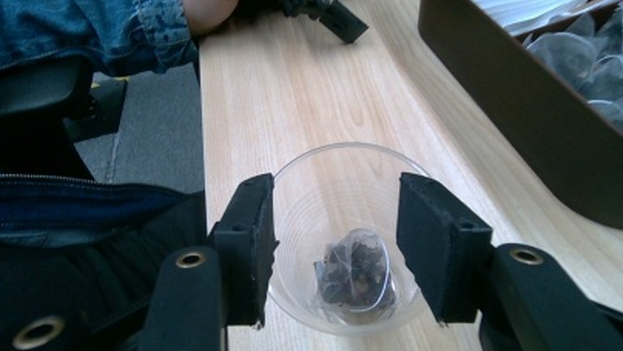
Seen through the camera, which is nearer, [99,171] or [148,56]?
[148,56]

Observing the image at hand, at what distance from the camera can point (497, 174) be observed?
21.9 cm

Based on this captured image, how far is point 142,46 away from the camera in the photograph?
327 mm

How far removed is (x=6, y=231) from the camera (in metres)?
0.25

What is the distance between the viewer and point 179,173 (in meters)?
1.09

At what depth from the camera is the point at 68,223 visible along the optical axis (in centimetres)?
28.0

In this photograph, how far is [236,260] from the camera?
0.238ft

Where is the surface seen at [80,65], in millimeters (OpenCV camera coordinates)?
(-212, -101, 303)

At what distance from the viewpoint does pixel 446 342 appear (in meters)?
0.17

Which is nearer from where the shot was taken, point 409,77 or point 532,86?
point 532,86

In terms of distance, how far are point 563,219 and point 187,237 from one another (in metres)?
0.28

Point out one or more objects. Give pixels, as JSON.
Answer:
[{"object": "cup", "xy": [343, 182]}]

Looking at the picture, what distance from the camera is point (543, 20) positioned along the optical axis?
21.4cm

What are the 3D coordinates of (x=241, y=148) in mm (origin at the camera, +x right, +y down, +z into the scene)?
(-56, -21, 266)

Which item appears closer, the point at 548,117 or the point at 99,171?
the point at 548,117

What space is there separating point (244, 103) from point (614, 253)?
0.886ft

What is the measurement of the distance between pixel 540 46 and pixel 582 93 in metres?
0.04

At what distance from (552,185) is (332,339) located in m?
0.16
